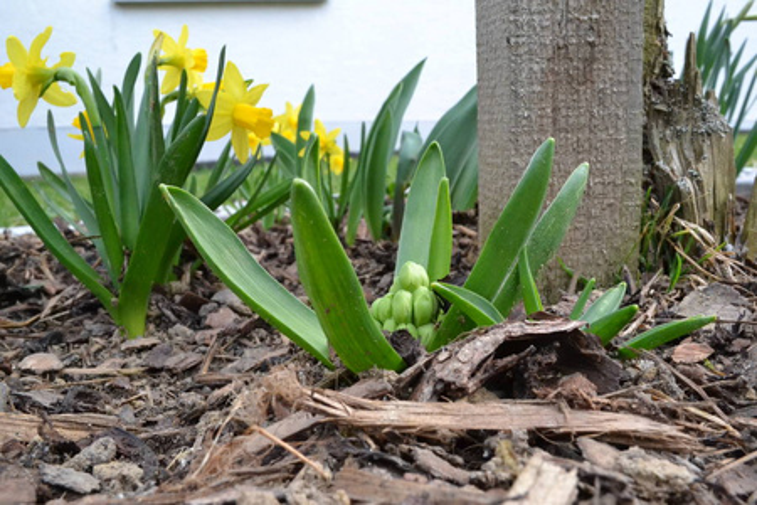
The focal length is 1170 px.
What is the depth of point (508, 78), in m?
0.625
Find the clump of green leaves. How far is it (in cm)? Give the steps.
Location: (414, 266)
Edges: (217, 271), (687, 327)
Span in pixels = √((687 − 217)² + (327 − 271)²) = 473 px
True span ≈ 20.6 cm
Depth = focal length × true span ÷ span in pixels = 1170 × 20.6 ÷ 473 = 51.0 cm
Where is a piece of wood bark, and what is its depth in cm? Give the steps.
Location: (495, 419)
Edges: (300, 403), (697, 443)
Span in pixels = √((697 − 300)² + (443 − 403)²) = 399 px
True span ≈ 15.7 cm
Depth = focal length × true span ÷ span in pixels = 1170 × 15.7 ÷ 399 = 46.0 cm
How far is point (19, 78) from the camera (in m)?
0.664
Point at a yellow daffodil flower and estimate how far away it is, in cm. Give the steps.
Location: (238, 111)
Edges: (226, 64), (246, 160)
Span in pixels = √((246 − 226)² + (160 − 64)²) = 98 px
True span ≈ 5.7 cm
Depth = focal length × true span ÷ span in pixels = 1170 × 5.7 ÷ 98 = 68.1 cm
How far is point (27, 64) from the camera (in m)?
0.665
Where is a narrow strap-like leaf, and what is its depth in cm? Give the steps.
Location: (503, 241)
Edges: (434, 349), (554, 142)
Span in pixels = √((554 − 434)² + (349 − 142)²) = 239 px
True span ≈ 10.3 cm
Depth = focal length × true span ÷ span in pixels = 1170 × 10.3 ÷ 239 = 50.4 cm
